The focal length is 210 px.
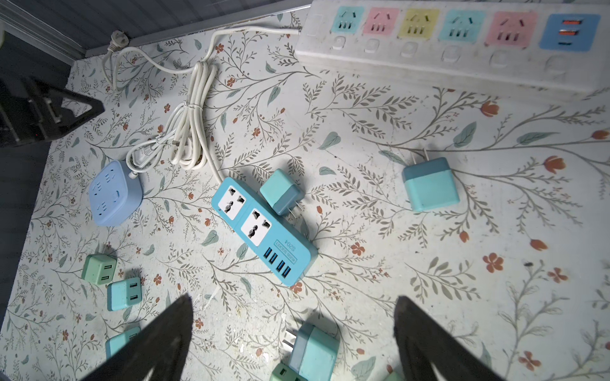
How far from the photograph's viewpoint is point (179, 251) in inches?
13.69

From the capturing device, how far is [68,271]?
17.35 inches

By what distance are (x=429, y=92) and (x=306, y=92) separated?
0.156 metres

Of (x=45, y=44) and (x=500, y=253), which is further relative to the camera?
(x=45, y=44)

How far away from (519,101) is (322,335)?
0.316m

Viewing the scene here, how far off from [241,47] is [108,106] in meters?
0.352

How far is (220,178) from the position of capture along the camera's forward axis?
1.104 feet

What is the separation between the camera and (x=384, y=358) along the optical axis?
22.8 centimetres

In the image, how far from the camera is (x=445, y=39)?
8.99 inches

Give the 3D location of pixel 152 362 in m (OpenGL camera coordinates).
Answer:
(-0.043, -0.050, -0.065)

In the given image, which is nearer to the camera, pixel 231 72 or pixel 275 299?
pixel 275 299

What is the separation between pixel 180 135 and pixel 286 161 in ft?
0.616

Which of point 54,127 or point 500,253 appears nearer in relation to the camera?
point 500,253

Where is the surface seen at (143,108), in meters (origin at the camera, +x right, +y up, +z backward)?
(-0.307, 0.148, -0.438)

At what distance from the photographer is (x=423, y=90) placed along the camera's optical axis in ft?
0.843

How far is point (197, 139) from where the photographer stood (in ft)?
1.139

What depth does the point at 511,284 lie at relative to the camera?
0.664 ft

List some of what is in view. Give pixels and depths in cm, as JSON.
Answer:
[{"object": "teal plug", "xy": [430, 186], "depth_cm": 21.5}, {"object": "white power strip", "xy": [462, 50], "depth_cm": 22.1}, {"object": "spare plug", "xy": [280, 191], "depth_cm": 27.2}]
